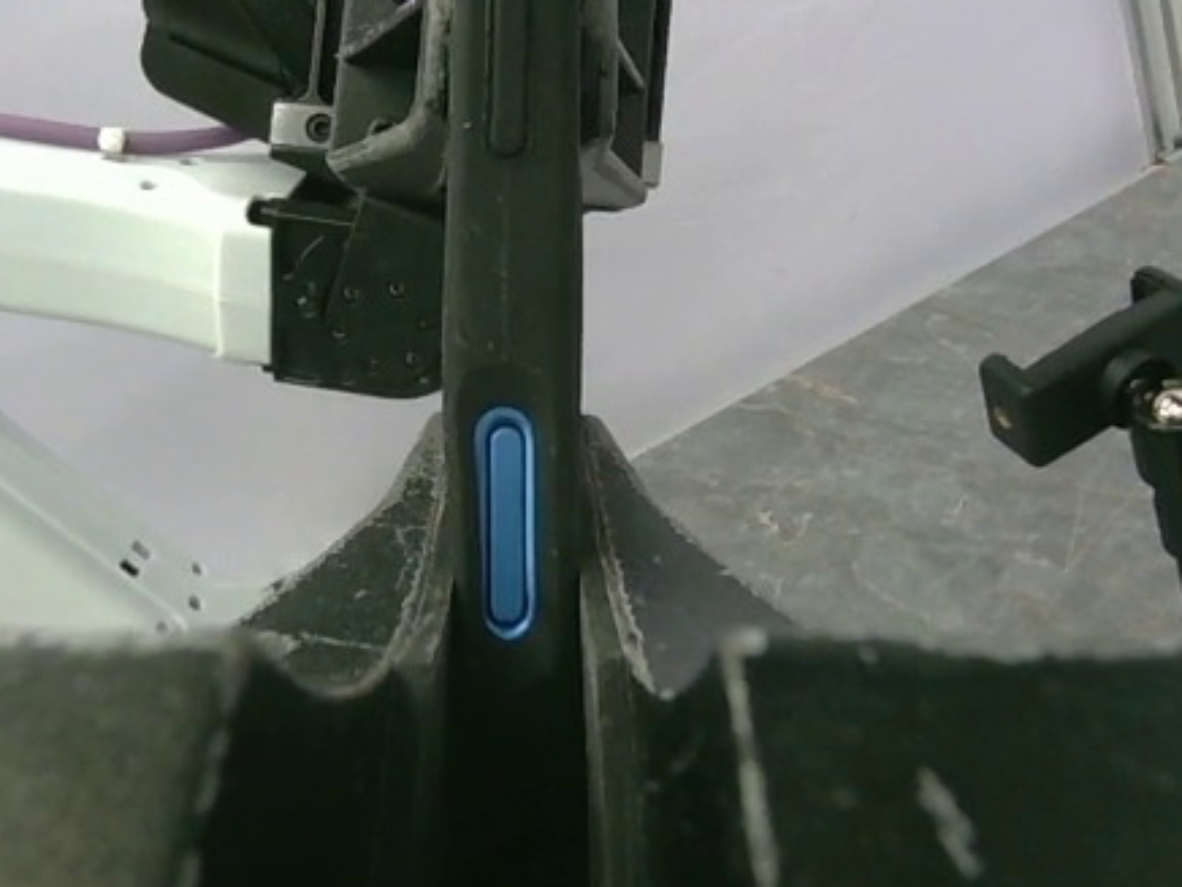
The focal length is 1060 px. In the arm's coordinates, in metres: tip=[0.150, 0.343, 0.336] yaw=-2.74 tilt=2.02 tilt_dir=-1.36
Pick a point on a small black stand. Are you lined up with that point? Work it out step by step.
Small black stand: at (1126, 372)
Going straight down, the gripper lands: below the image
Error right in the image: about 0.147 m
Error up in the image: about 0.166 m
Image right, in the arm's axes = (cos(yaw), sin(yaw)) = (cos(-2.74), sin(-2.74)) = (-0.920, -0.391)
Image up, in the arm's axes = (-sin(yaw), cos(yaw)) = (0.391, -0.920)
Move = error right * image right + error up * image up = 0.147 * (-0.920, -0.391) + 0.166 * (0.391, -0.920) = (-0.070, -0.210) m
New position = tip + move = (0.150, 0.343) + (-0.070, -0.210) = (0.080, 0.133) m
Length of the move = sqrt((-0.070)^2 + (-0.210)^2) = 0.221 m
Lined up (within 0.02 m)? 0.221 >= 0.02, so no
